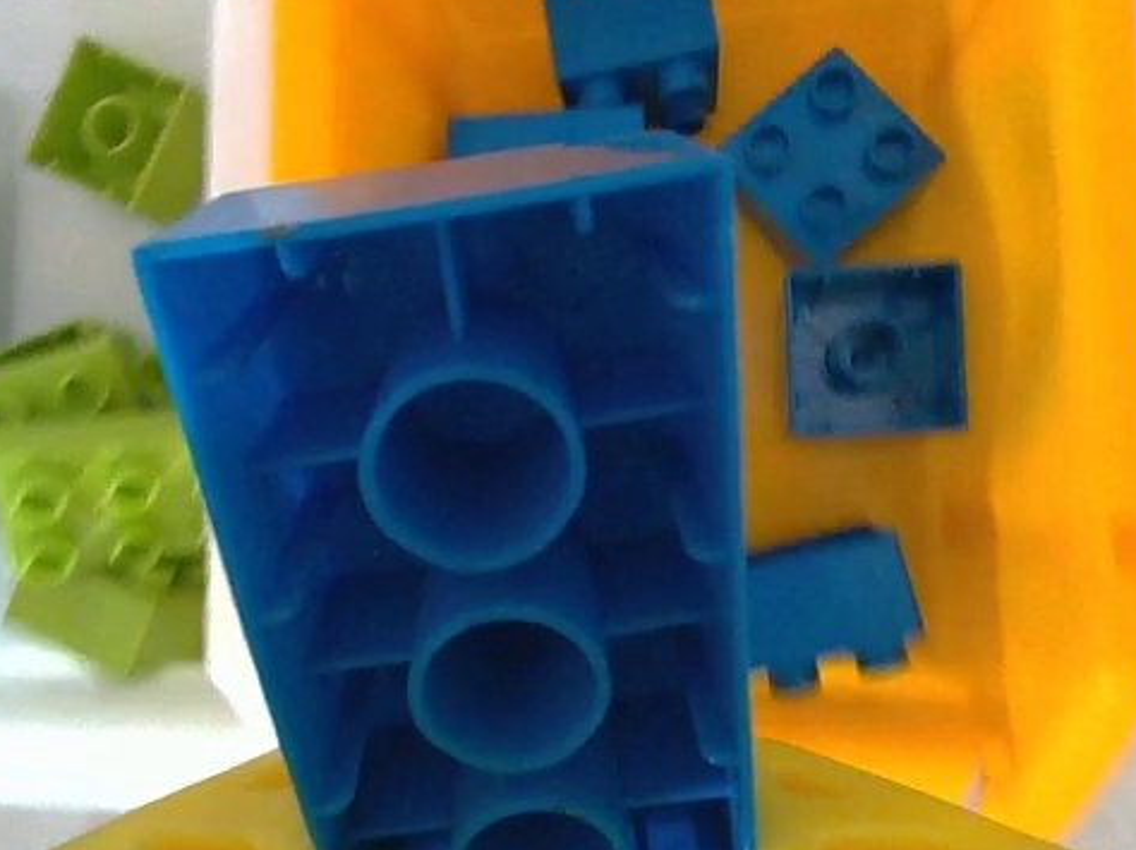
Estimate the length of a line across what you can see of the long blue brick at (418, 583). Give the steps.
Physical size ≈ 3.4 cm
Endpoints: (234, 590), (744, 571)
Size in the image = sqrt((744 - 234)^2 + (590 - 571)^2) = 510 px
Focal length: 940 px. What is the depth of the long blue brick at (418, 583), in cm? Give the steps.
Distance from the camera = focal length * physical size / size in the image = 940 * 3.4 / 510 = 6.3 cm
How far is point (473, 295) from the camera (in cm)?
6.6
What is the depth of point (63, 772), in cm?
18.9
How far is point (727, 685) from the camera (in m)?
0.07
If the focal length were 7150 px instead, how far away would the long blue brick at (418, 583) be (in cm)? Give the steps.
Distance from the camera = focal length * physical size / size in the image = 7150 * 3.4 / 510 = 47.7 cm
